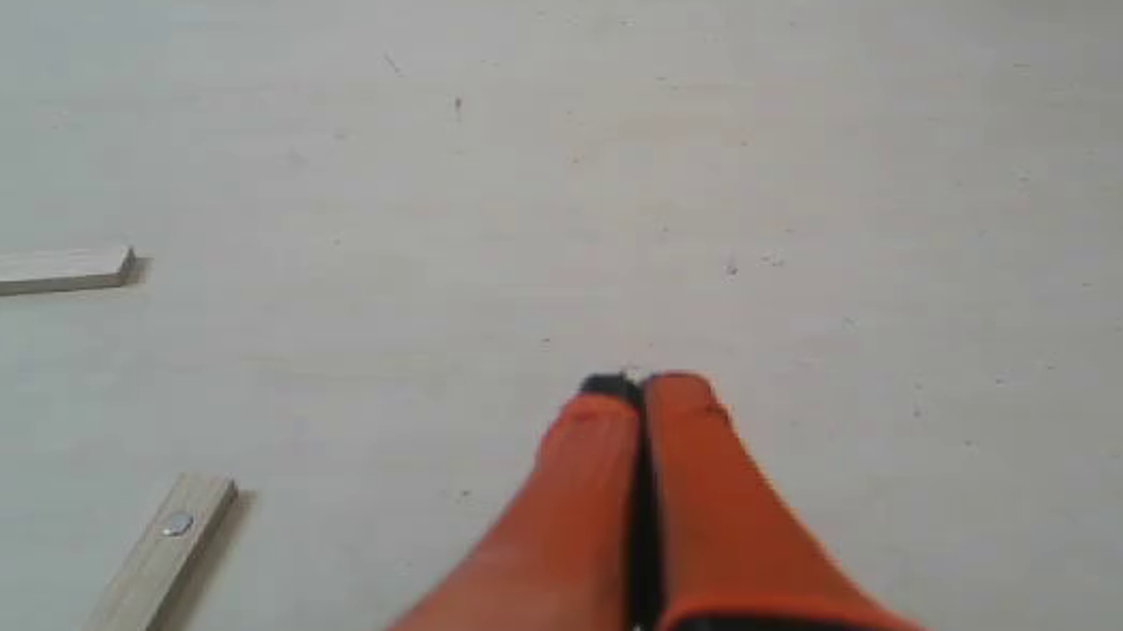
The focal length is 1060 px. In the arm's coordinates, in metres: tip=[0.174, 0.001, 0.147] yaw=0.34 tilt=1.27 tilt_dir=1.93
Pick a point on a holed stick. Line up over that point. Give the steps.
Holed stick: at (132, 602)
Where the gripper would land: below the picture
Error right in the picture ≈ -0.151 m
Error up in the picture ≈ 0.087 m
Picture right, in the arm's axes = (cos(yaw), sin(yaw)) = (cos(0.34), sin(0.34)) = (0.943, 0.333)
Picture up, in the arm's axes = (-sin(yaw), cos(yaw)) = (-0.333, 0.943)
Move = error right × picture right + error up × picture up = -0.151 × (0.943, 0.333) + 0.087 × (-0.333, 0.943) = (-0.171, 0.032) m
Target = tip + move = (0.174, 0.001) + (-0.171, 0.032) = (0.003, 0.033) m
Length of the move = √((-0.171)² + 0.032²) = 0.174 m
Lined up before the move (within 0.02 m)? 0.174 ≥ 0.02, so no
